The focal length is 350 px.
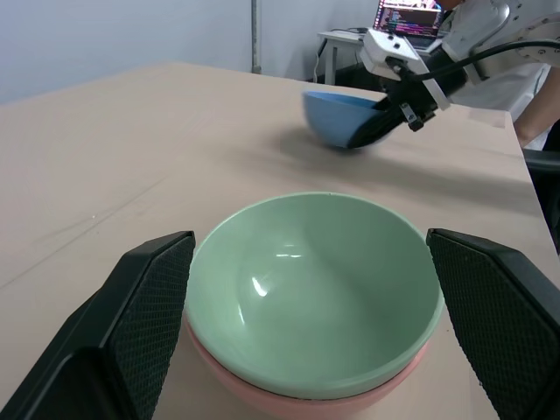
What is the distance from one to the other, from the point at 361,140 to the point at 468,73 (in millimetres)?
136

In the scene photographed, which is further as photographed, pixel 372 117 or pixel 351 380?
pixel 372 117

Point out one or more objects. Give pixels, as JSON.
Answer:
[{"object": "blue bowl", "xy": [337, 116]}, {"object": "laptop screen", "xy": [407, 18]}]

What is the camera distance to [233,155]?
18.95 inches

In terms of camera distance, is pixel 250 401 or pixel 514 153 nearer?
pixel 250 401

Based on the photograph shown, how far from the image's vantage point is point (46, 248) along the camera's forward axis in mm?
314

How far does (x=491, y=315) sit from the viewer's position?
72mm

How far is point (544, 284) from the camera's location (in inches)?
2.56

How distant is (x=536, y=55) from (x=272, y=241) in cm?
30.5

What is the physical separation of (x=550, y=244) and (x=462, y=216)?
0.262 ft

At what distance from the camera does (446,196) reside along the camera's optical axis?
0.393 metres

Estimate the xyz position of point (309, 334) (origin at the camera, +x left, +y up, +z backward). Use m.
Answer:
(-0.019, -0.080, -0.222)

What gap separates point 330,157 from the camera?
1.560 ft

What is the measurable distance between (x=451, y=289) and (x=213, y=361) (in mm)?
113

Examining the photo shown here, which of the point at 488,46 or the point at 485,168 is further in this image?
the point at 485,168

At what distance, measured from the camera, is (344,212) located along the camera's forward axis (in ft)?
0.822

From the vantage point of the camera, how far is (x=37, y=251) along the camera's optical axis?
0.311 metres

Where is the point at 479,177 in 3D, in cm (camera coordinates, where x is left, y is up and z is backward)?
(-25.4, 4.4, -43.7)
